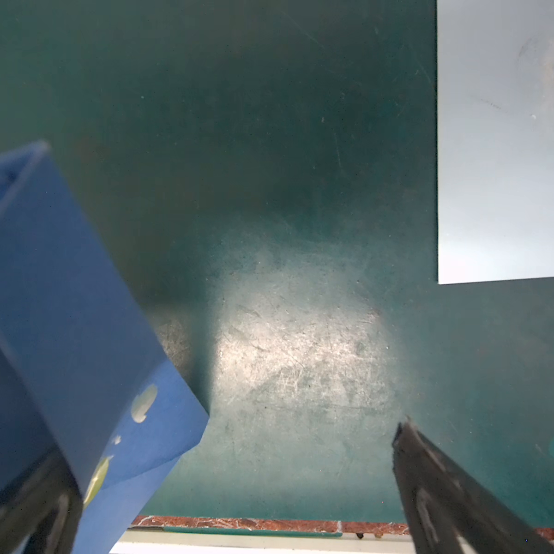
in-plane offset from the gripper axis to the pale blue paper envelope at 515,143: Right: 6.1 inches, up: 2.8 inches.
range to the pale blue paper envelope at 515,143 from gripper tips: 8.2 inches.
